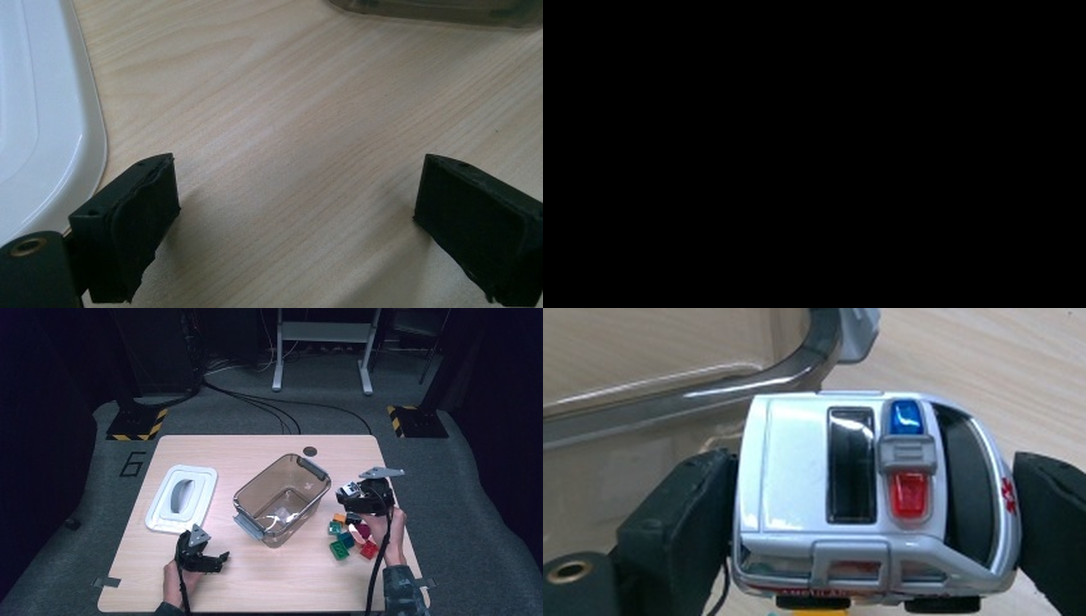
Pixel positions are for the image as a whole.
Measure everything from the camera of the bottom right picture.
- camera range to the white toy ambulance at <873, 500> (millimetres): 76
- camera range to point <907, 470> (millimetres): 74
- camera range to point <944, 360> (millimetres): 307
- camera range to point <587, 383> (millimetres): 311
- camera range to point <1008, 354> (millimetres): 307
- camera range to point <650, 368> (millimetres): 316
